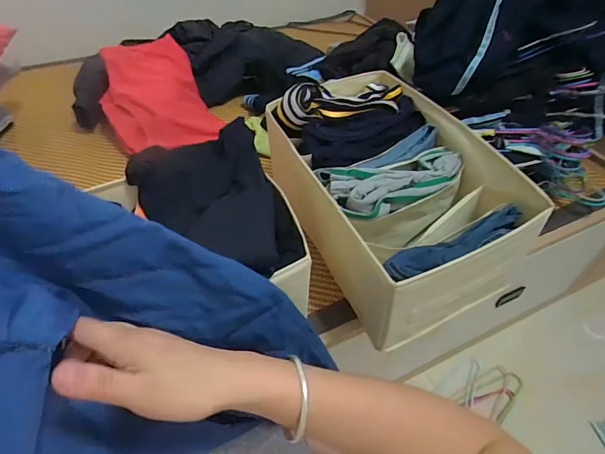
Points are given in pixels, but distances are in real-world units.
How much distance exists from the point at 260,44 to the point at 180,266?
818mm

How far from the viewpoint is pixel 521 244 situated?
50.3cm

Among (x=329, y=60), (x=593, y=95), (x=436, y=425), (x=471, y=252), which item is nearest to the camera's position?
(x=436, y=425)

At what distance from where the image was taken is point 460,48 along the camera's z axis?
73.3 centimetres

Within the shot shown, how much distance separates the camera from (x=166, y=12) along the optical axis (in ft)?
4.932

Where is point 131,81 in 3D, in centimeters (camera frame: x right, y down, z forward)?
(-37.1, -31.5, 86.0)

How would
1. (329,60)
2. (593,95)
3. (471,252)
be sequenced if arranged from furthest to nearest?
(329,60) > (593,95) > (471,252)

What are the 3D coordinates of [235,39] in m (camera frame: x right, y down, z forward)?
(-0.165, -0.465, 0.983)

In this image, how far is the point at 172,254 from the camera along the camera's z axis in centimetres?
34.9

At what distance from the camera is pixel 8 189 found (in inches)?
9.55

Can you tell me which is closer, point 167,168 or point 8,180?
point 8,180

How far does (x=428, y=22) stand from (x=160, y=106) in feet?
1.942

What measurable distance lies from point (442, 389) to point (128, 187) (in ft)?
2.473

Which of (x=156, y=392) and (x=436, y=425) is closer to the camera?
(x=156, y=392)

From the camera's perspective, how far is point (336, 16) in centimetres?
151.8

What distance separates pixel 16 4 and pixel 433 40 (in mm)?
1257

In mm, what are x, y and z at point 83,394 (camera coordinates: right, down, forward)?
(-123, 94, 224)

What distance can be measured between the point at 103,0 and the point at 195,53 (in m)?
0.672

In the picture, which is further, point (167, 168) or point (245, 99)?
point (245, 99)

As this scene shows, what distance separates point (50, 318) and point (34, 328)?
0.015 meters

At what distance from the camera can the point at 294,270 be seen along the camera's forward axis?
17.78 inches

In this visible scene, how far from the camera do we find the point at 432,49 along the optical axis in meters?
0.786

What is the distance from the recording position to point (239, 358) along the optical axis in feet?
1.024
